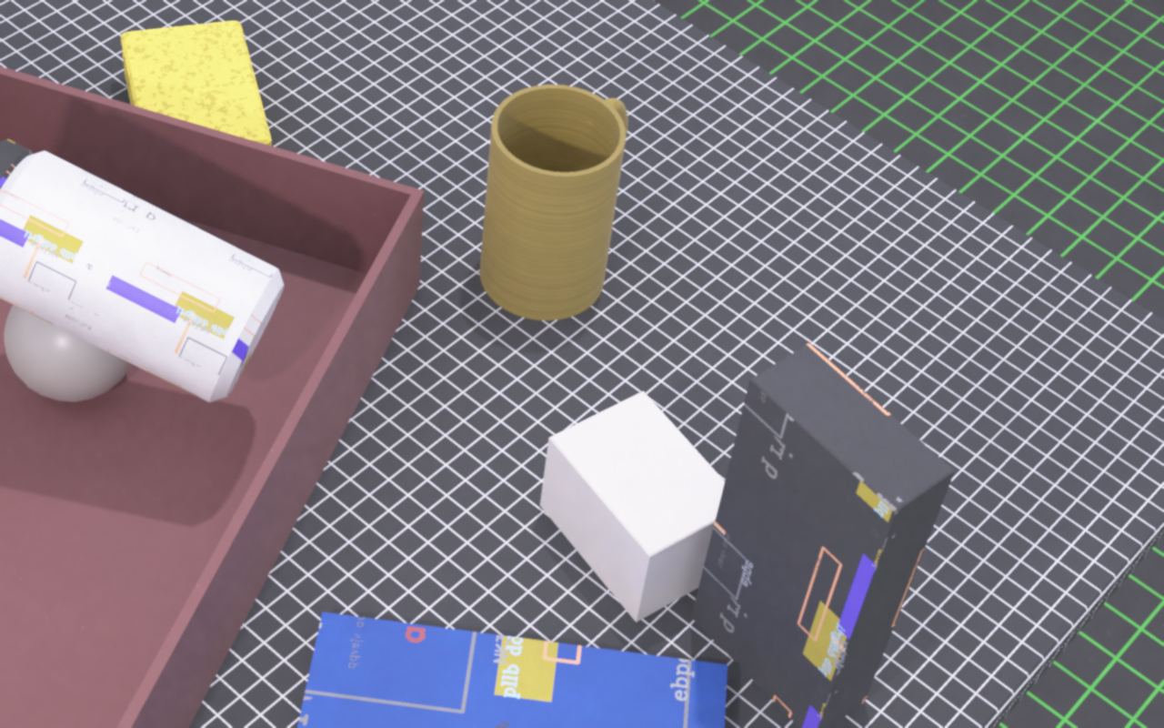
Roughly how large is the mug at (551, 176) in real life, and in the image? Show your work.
Real size ≈ 13.1 cm
Edges: (530, 318), (565, 85)
Apparent size = √((565 - 530)² + (318 - 85)²) = 236 px
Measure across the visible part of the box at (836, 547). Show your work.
Real size ≈ 9.6 cm
Edges: (719, 502), (912, 577)
Apparent size = √((912 - 719)² + (577 - 502)²) = 207 px
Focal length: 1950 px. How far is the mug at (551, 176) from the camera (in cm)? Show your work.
Distance from the camera = focal length × real size / apparent size = 1950 × 13.1 / 236 = 108.2 cm
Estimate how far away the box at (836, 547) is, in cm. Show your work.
Distance from the camera = focal length × real size / apparent size = 1950 × 9.6 / 207 = 90.4 cm
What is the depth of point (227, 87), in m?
1.143
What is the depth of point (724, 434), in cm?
105.7
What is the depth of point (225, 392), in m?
0.951
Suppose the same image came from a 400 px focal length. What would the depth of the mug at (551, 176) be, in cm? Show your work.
Distance from the camera = focal length × real size / apparent size = 400 × 13.1 / 236 = 22.2 cm
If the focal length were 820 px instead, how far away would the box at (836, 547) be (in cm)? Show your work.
Distance from the camera = focal length × real size / apparent size = 820 × 9.6 / 207 = 38.0 cm
